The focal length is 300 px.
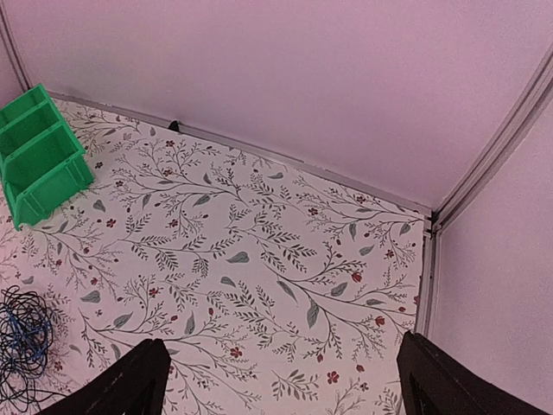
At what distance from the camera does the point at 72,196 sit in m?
0.439

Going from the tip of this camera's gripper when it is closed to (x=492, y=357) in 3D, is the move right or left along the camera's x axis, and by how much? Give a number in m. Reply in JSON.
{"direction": "right", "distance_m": 0.246}

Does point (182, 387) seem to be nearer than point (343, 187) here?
Yes

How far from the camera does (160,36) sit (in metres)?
0.434

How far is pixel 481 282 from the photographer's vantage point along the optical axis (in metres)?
0.331

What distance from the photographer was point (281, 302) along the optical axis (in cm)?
38.2

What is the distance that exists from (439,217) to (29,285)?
725 millimetres

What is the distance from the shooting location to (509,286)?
271 mm

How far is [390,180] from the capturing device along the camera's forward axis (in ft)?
1.696

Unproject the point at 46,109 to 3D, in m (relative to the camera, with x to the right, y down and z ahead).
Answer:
(-0.497, -0.206, 0.474)

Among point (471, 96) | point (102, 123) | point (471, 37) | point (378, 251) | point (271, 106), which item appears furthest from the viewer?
point (102, 123)

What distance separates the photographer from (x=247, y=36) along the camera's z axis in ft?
1.299

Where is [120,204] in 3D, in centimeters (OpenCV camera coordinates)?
(-26.0, -0.2, 44.2)

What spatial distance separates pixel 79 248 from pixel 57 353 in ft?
0.545

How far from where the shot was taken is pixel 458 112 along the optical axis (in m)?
0.367

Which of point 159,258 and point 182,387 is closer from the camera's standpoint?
point 182,387

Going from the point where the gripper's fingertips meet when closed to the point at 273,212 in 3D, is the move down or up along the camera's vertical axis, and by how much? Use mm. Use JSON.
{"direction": "up", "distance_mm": 42}

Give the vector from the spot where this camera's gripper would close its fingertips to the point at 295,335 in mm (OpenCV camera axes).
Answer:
(21, 115, 264)

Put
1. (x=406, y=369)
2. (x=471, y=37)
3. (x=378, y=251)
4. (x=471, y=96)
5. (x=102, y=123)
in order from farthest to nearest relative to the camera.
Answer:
(x=102, y=123)
(x=378, y=251)
(x=471, y=96)
(x=471, y=37)
(x=406, y=369)

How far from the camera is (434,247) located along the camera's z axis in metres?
0.478

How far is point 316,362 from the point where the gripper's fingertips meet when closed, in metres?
0.290

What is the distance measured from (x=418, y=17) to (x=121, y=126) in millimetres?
577

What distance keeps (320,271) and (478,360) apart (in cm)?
25.4

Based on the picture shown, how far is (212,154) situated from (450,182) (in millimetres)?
436

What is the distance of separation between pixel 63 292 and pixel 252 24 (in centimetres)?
48.4

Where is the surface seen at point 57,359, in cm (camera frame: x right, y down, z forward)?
(-30.1, 21.0, 28.6)

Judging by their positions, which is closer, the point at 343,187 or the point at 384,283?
the point at 384,283
